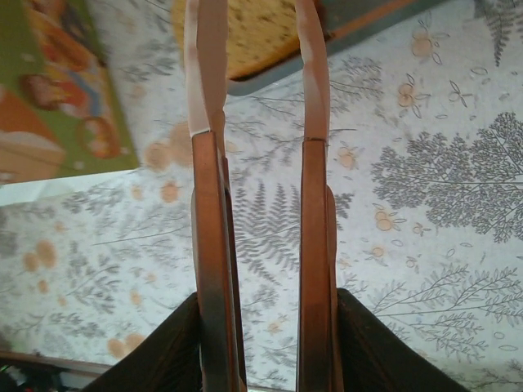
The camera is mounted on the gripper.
tool-frame planar gripper move to the slice seen at x=257, y=33 (centimeters; count left and down as positive)	(1, -8)
the slice seen at x=257, y=33 depth estimate (centimeters)	24
